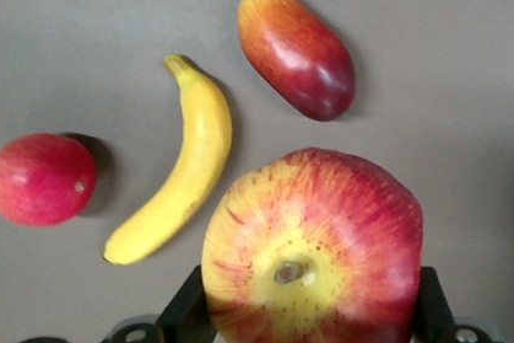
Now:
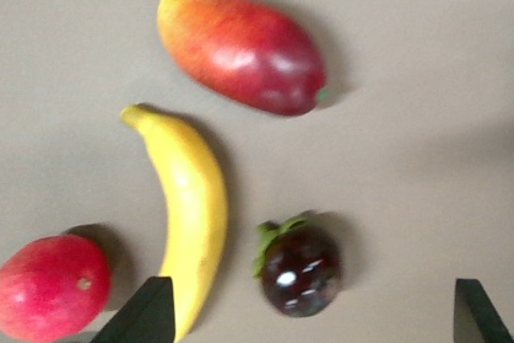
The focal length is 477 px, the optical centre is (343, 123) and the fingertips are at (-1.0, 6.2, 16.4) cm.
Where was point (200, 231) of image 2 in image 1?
[201, 179]
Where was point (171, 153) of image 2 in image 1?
[201, 108]
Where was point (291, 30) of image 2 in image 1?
[345, 57]
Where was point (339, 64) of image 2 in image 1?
[361, 93]
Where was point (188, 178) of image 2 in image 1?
[207, 134]
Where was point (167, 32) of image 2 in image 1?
[248, 18]
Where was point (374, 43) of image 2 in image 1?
[393, 87]
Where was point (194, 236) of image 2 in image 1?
[193, 182]
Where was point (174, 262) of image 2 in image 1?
[166, 196]
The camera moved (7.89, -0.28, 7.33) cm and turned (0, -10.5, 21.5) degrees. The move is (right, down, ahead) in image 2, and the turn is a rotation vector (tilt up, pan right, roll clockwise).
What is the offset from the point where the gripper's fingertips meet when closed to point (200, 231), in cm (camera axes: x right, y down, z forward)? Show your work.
Match in image 1: (201, 179)
Lens distortion: small
With the camera's turn undone = (201, 179) rotated by (0, 10.5, -21.5) degrees = (319, 208)
Shift in x = 319 - 200 = 119 px
Pixels from centre = 319 - 343 = -24 px
Depth = (focal length * move right - pixels from centre * move ahead) / shift = (477 * 7.89 - (-24) * 7.33) / 119 = (3763.53 - (-175.92)) / 119 = 3939.45 / 119 = 33.1 cm
Right of the camera = (x - centre x) * depth / focal length = (200 - 343) * 33.1 / 477 = -9.9 cm
Down from the camera = (y - centre y) * depth / focal length = (231 - 123) * 33.1 / 477 = 7.5 cm
Offset = (right, down, depth) - fingertips = (-9.9, 7.5, 33.1) - (-1.0, 6.2, 16.4) = (-8.9, 1.3, 16.7) cm
Between the fingers? no
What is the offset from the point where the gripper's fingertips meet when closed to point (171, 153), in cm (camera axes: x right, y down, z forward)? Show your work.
Match in image 1: (201, 108)
Lens distortion: small
With the camera's turn undone = (201, 108) rotated by (0, 10.5, -21.5) degrees = (294, 144)
Shift in x = 294 - 171 = 123 px
Pixels from centre = 294 - 343 = -49 px
Depth = (focal length * move right - pixels from centre * move ahead) / shift = (477 * 7.89 - (-49) * 7.33) / 123 = (3763.53 - (-359.17)) / 123 = 4122.7 / 123 = 33.5 cm
Right of the camera = (x - centre x) * depth / focal length = (171 - 343) * 33.5 / 477 = -12.1 cm
Down from the camera = (y - centre y) * depth / focal length = (153 - 123) * 33.5 / 477 = 2.1 cm
Offset = (right, down, depth) - fingertips = (-12.1, 2.1, 33.5) - (-1.0, 6.2, 16.4) = (-11.1, -4.1, 17.1) cm
Between the fingers? no
